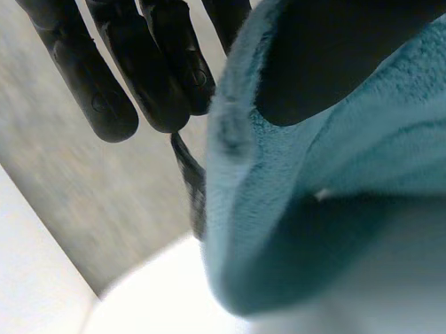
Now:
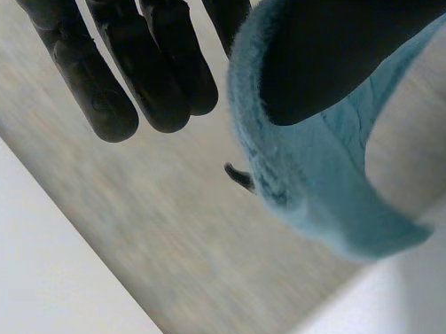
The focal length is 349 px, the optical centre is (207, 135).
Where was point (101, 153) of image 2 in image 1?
[5, 44]
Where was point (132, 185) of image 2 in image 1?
[35, 83]
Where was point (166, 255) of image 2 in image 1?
[61, 157]
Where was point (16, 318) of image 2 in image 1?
out of view
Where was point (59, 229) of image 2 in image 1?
out of view
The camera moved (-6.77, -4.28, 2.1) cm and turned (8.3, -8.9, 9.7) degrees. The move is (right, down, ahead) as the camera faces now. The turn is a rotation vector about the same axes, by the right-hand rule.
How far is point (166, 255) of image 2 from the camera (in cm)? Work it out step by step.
Same point in image 1: (61, 157)
Lens distortion: small
With the camera's turn undone = (61, 157) rotated by (-8.3, 8.9, -9.7) degrees = (128, 225)
Parallax in x = 128 − 166 = -38 px
Pixels from centre = 128 − 207 = -79 px
Depth = (focal length × move right − pixels from centre × move ahead) ÷ parallax = (349 × (-6.77) − (-79) × 2.1) ÷ (-38) = (-2362.73 − (-165.9)) ÷ (-38) = -2196.83 ÷ (-38) = 57.8 cm
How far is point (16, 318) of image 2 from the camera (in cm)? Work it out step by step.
Same point in image 1: out of view, so can't triangulate
Estimated depth ≈ 53.2 cm
